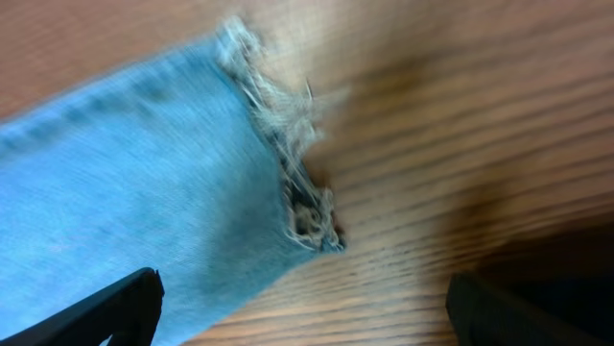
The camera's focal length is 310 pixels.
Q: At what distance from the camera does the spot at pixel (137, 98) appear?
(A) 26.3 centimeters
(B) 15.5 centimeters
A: B
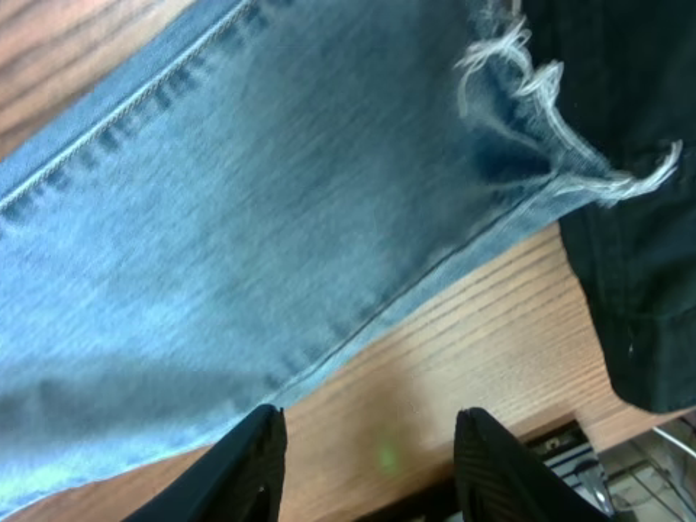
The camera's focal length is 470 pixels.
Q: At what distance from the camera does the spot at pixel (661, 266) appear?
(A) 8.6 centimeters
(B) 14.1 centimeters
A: B
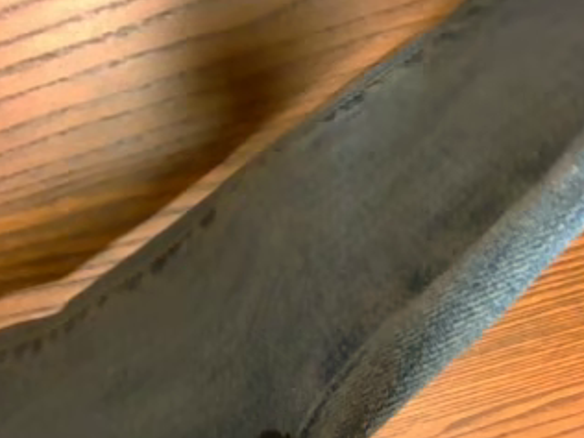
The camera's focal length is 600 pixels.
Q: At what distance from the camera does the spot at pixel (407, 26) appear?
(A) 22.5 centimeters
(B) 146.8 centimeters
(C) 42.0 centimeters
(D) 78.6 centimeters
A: A
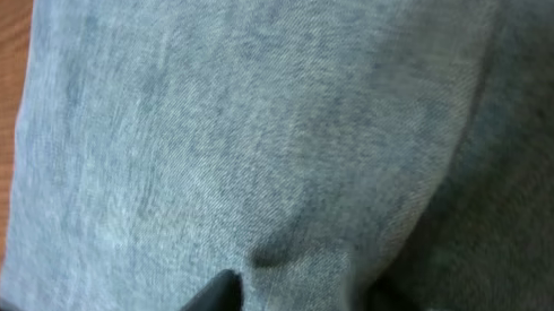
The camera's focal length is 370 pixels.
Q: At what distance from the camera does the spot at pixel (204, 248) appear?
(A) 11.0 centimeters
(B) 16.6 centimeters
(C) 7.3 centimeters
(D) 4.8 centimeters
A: A
